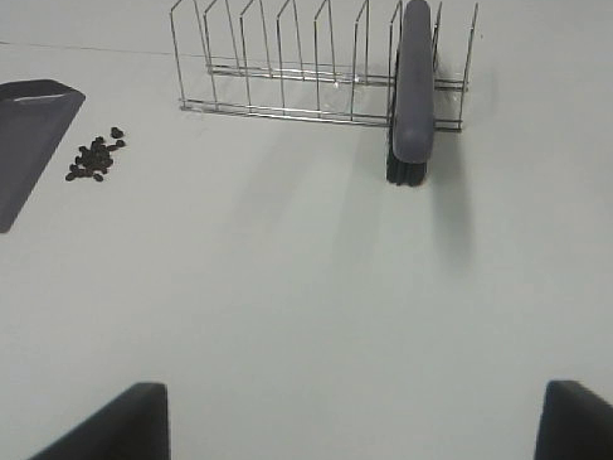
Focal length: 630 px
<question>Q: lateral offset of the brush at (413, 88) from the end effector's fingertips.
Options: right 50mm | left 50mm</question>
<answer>right 50mm</answer>
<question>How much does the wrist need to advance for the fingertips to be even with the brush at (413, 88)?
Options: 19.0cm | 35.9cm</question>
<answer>35.9cm</answer>
